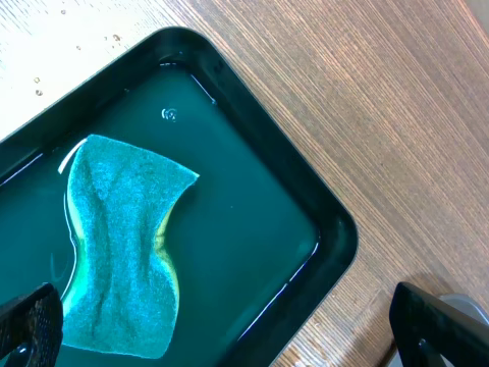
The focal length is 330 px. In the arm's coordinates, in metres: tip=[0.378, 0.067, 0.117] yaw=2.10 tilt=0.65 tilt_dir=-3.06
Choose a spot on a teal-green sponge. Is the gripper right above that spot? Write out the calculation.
Teal-green sponge: pixel (127, 184)
Going straight down, the gripper lands at: (170, 264)
Offset right in the picture ≈ -0.025 m
Offset up in the picture ≈ 0.044 m
Picture right, in the arm's axes = (cos(yaw), sin(yaw)) = (cos(2.10), sin(2.10)) = (-0.505, 0.863)
Picture up, in the arm's axes = (-sin(yaw), cos(yaw)) = (-0.863, -0.505)
Move = offset right × picture right + offset up × picture up = -0.025 × (-0.505, 0.863) + 0.044 × (-0.863, -0.505) = (-0.025, -0.044) m
Goal = tip + move = (0.378, 0.067) + (-0.025, -0.044) = (0.353, 0.023) m
Distance to move = √((-0.025)² + (-0.044)²) = 0.051 m
Lined up (within 0.02 m)? 0.051 ≥ 0.02, so no
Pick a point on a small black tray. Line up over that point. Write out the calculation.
Small black tray: pixel (175, 47)
Going straight down, the gripper lands at: (170, 264)
Offset right in the picture ≈ -0.001 m
Offset up in the picture ≈ 0.134 m
Picture right, in the arm's axes = (cos(yaw), sin(yaw)) = (cos(2.10), sin(2.10)) = (-0.505, 0.863)
Picture up, in the arm's axes = (-sin(yaw), cos(yaw)) = (-0.863, -0.505)
Move = offset right × picture right + offset up × picture up = -0.001 × (-0.505, 0.863) + 0.134 × (-0.863, -0.505) = (-0.115, -0.069) m
Goal = tip + move = (0.378, 0.067) + (-0.115, -0.069) = (0.263, -0.002) m
Distance to move = √((-0.115)² + (-0.069)²) = 0.134 m
Lined up already (within 0.02 m)? 0.134 ≥ 0.02, so no
